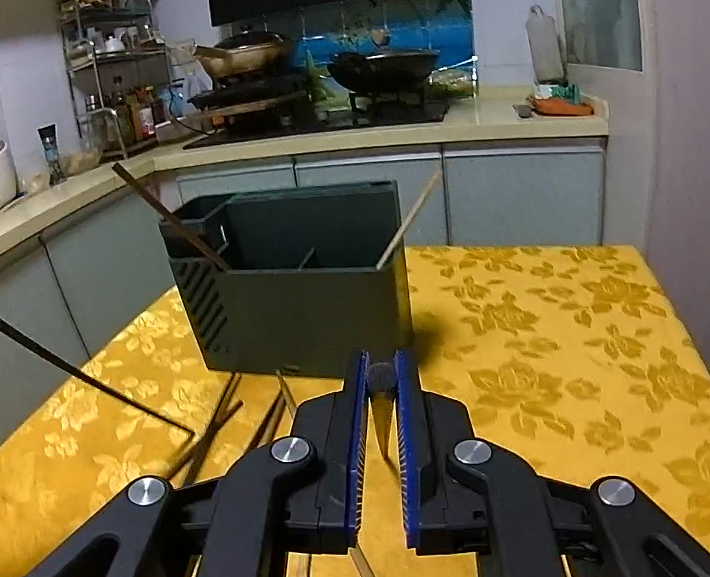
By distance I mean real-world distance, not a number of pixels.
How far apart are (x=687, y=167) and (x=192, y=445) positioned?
84.7 centimetres

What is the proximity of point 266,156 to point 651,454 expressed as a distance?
3.462 ft

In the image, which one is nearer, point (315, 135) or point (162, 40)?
point (315, 135)

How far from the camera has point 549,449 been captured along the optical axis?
12.02 inches

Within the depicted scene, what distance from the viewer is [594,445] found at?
297mm

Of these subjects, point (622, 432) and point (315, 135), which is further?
point (315, 135)

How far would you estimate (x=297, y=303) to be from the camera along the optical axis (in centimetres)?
39.0

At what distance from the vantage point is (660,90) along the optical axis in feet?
1.943

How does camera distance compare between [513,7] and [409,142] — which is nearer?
[409,142]

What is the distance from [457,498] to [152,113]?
168.9cm

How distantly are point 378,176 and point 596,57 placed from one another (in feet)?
2.097

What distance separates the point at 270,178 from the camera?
44.71 inches

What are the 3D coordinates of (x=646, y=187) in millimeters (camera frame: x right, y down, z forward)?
(525, -175, 697)

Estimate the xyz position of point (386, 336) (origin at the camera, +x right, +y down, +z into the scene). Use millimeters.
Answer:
(27, 41, 389)

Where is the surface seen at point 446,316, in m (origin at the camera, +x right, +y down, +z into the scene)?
(0.099, 0.031, 0.492)

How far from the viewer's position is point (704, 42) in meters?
0.525

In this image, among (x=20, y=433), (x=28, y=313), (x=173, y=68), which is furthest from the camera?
(x=173, y=68)

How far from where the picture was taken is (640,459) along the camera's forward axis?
0.894 feet

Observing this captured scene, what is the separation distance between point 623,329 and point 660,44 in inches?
20.45

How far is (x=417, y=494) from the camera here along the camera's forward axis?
0.227 feet

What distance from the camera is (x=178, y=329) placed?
0.544m

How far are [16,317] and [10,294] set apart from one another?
0.051 m

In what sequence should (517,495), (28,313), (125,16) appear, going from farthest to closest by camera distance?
(125,16) → (28,313) → (517,495)
